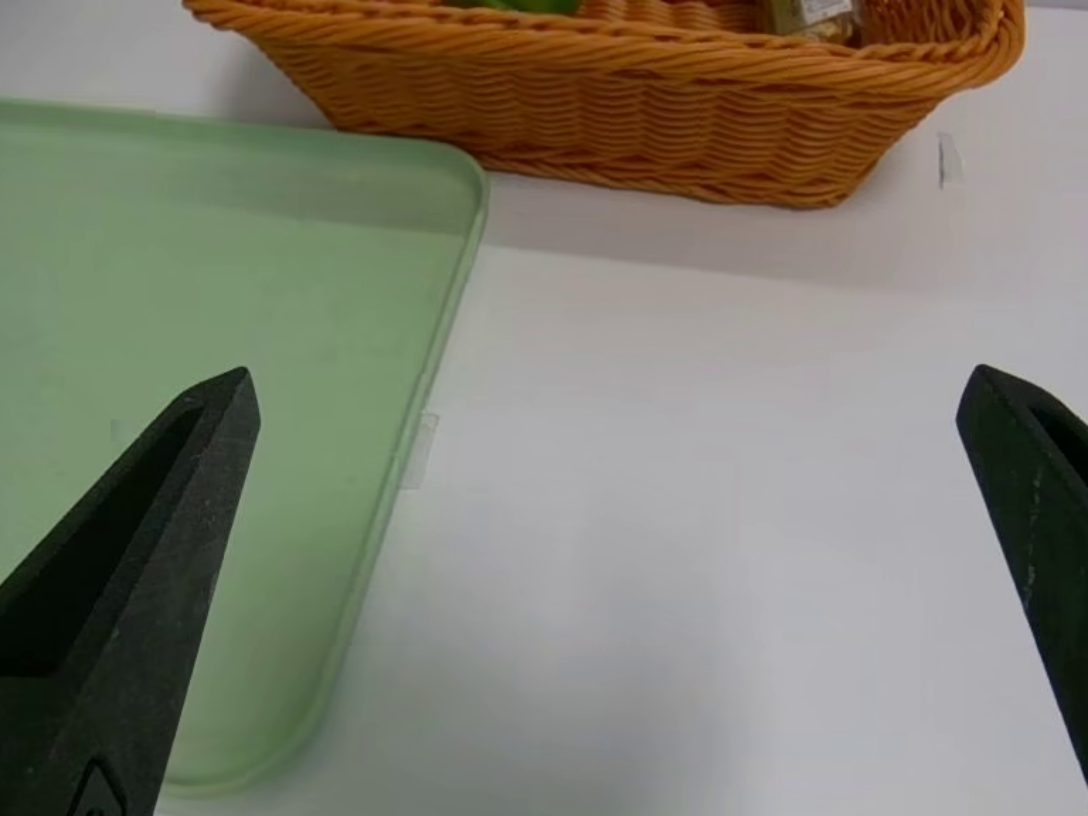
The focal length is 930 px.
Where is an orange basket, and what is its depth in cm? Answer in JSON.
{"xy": [635, 95], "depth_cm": 32.9}
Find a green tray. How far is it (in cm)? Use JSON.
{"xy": [105, 255], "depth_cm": 37.3}
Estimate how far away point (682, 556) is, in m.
0.288
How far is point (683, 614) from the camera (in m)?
0.277
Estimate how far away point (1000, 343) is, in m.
0.337
